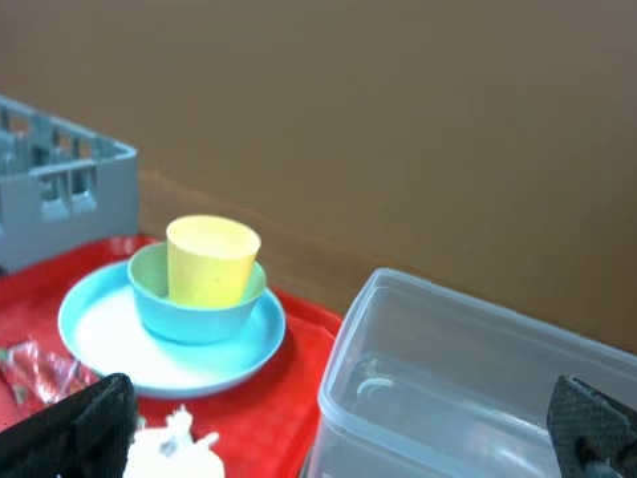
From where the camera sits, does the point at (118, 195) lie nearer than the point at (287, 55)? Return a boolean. true
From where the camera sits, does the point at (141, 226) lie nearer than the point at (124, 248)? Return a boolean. false
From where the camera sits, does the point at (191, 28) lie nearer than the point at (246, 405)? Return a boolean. false
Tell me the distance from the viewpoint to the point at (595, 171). 19.4in
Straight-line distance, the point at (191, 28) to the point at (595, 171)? 22.3in
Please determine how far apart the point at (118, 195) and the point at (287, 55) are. 11.2in
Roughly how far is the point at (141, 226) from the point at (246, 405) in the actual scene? 12.4in
